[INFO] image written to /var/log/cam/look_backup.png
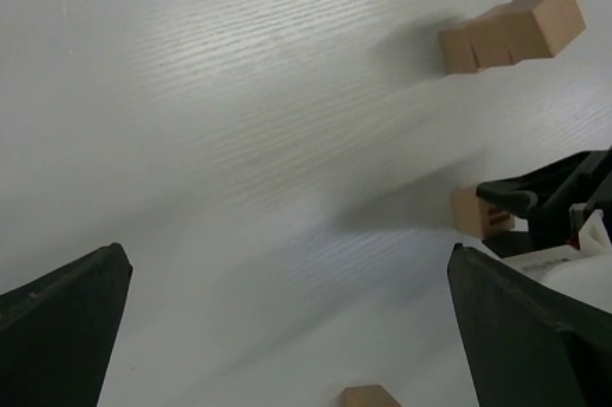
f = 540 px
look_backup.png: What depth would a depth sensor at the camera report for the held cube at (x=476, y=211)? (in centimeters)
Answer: 36.9
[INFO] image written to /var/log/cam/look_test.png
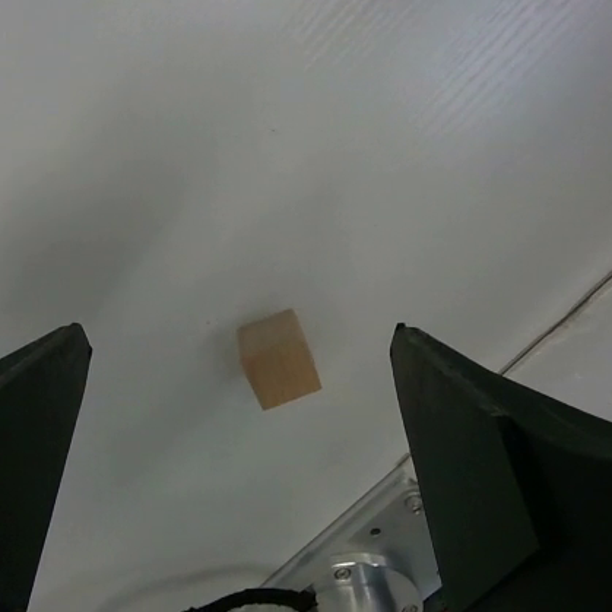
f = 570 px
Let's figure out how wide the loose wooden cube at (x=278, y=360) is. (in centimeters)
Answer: 3.0
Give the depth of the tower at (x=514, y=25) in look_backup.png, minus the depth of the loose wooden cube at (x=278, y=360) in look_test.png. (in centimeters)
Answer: 4.4
